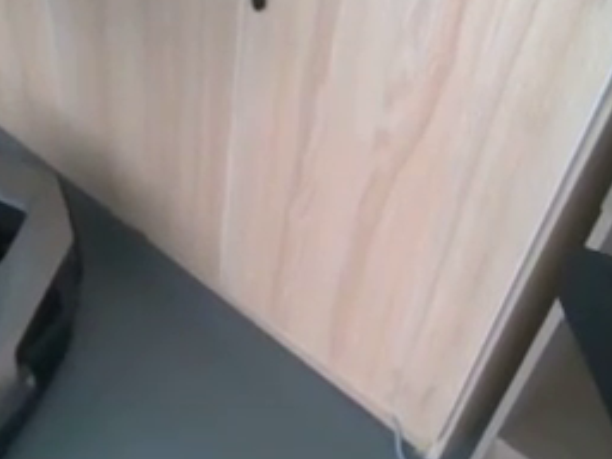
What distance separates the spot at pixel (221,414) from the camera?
110.2 centimeters.

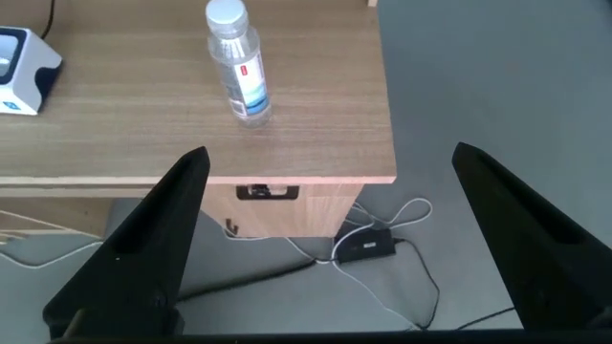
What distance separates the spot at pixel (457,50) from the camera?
147.8 centimeters.

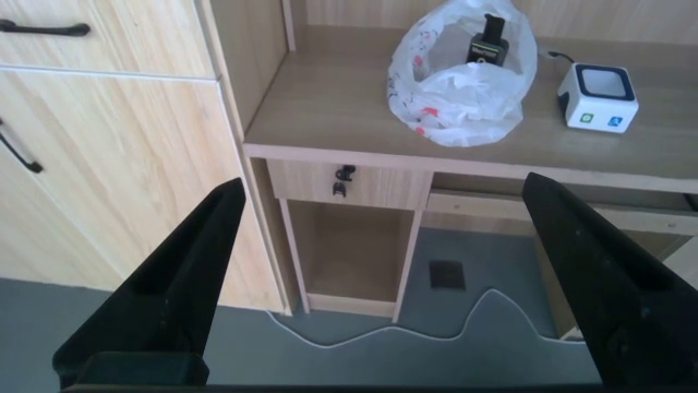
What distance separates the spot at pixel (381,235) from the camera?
105.0 centimeters.

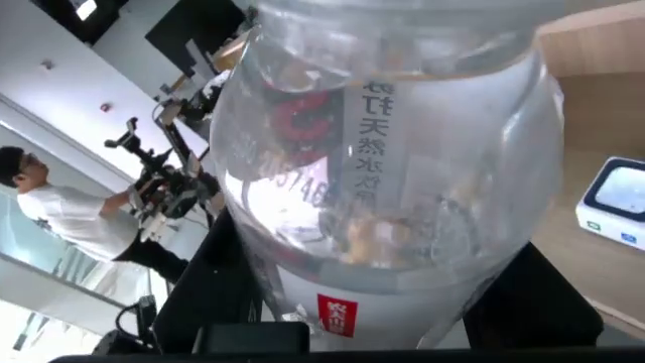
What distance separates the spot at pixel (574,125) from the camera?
65.7 centimeters.

